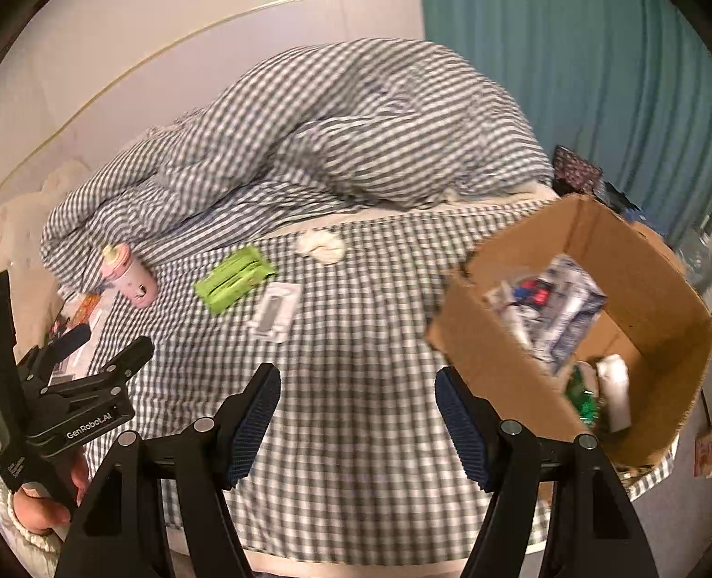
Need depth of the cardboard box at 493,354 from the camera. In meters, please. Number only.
0.236

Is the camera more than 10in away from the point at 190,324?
yes

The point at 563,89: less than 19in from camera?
no

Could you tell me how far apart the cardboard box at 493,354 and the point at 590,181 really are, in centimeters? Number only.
192.5

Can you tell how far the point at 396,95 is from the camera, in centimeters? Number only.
44.4

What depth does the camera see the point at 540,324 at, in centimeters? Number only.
25.6

